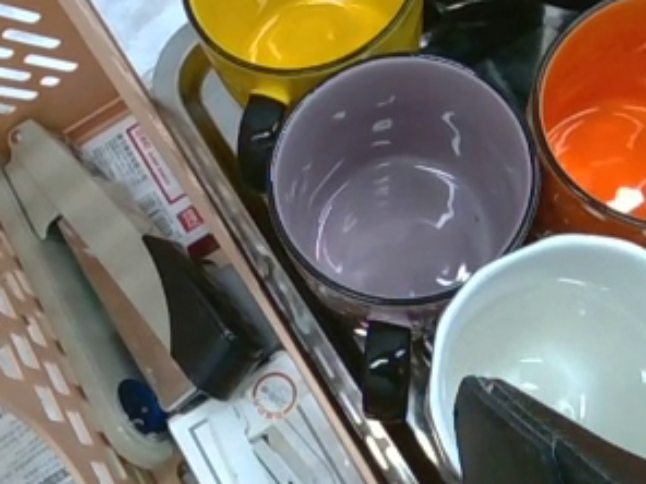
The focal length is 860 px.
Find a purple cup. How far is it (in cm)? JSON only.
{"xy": [402, 166], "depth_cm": 35.5}
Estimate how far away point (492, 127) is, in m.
0.30
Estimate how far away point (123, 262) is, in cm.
32.8
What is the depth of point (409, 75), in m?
0.29
